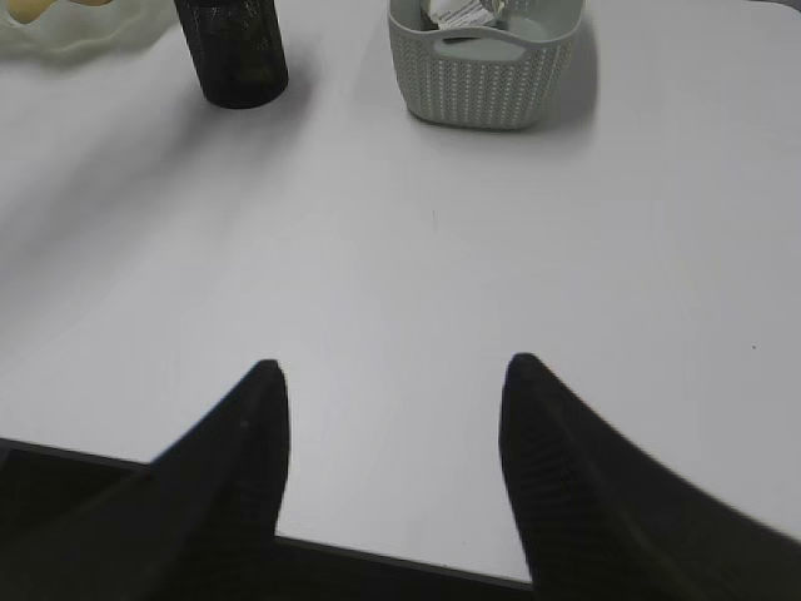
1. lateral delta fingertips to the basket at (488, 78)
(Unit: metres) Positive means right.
0.076
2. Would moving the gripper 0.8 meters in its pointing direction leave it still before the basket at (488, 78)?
No
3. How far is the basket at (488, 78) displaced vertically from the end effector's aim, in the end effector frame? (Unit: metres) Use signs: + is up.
0.018
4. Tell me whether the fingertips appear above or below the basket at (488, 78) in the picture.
Below
